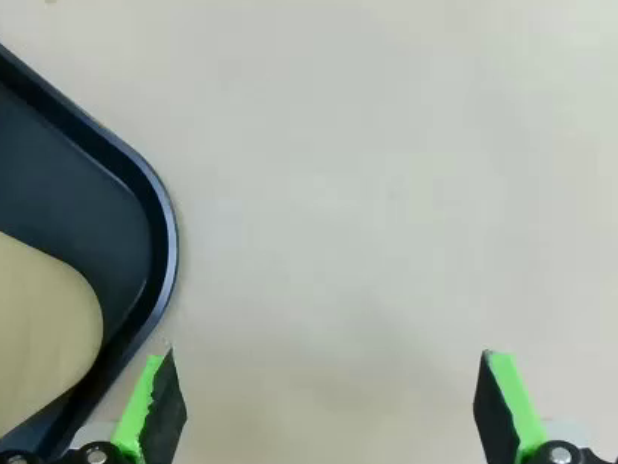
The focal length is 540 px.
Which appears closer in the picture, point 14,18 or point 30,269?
point 30,269

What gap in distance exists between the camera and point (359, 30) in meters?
0.27

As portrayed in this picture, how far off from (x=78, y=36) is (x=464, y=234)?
22.6 centimetres

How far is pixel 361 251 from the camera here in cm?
25.7

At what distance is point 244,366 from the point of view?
9.57 inches

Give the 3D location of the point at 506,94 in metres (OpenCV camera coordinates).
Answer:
(0.109, -0.075, 0.279)

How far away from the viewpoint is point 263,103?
0.858ft

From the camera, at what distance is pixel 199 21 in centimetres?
26.4

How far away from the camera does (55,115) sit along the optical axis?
0.787 feet

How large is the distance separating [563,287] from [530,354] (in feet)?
0.13

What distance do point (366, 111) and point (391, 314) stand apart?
0.10 metres

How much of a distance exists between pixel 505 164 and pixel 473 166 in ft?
0.06

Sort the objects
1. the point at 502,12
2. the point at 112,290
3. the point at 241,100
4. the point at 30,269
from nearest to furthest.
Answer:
1. the point at 30,269
2. the point at 112,290
3. the point at 241,100
4. the point at 502,12

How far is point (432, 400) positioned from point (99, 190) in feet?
0.62

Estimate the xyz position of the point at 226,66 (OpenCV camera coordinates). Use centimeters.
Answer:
(-4.2, -8.3, 26.2)

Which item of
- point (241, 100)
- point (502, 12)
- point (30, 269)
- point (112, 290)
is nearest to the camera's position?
point (30, 269)

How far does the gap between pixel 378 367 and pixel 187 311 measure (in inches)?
3.67

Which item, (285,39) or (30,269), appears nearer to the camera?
(30,269)

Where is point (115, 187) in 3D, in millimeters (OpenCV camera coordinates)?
(-91, -21, 244)

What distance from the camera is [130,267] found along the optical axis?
0.788 feet

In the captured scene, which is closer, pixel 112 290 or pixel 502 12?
pixel 112 290

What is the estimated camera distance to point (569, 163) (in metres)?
0.28

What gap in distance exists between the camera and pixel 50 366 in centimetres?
15.5
